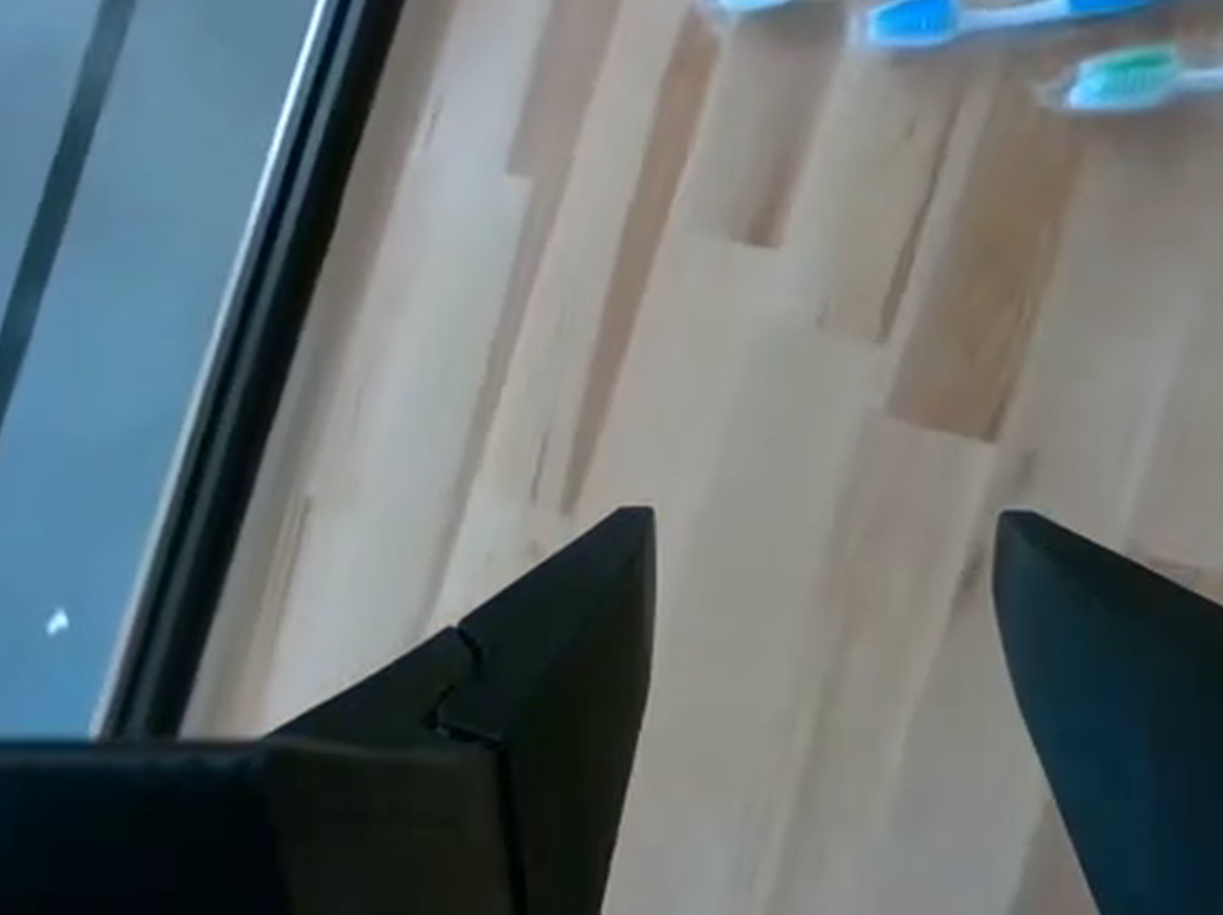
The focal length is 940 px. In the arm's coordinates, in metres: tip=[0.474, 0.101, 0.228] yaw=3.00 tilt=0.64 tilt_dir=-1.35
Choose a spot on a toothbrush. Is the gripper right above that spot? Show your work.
Toothbrush: pixel (1132, 79)
Where the gripper would land: (936, 615)
Error right in the picture ≈ 0.070 m
Error up in the picture ≈ 0.158 m
Picture right, in the arm's axes = (cos(yaw), sin(yaw)) = (cos(3.00), sin(3.00)) = (-0.990, 0.141)
Picture up, in the arm's axes = (-sin(yaw), cos(yaw)) = (-0.141, -0.990)
Move = error right × picture right + error up × picture up = 0.070 × (-0.990, 0.141) + 0.158 × (-0.141, -0.990) = (-0.092, -0.147) m
Goal = tip + move = (0.474, 0.101) + (-0.092, -0.147) = (0.382, -0.046) m
Distance to move = √((-0.092)² + (-0.147)²) = 0.173 m
Lined up (within 0.02 m)? 0.173 ≥ 0.02, so no
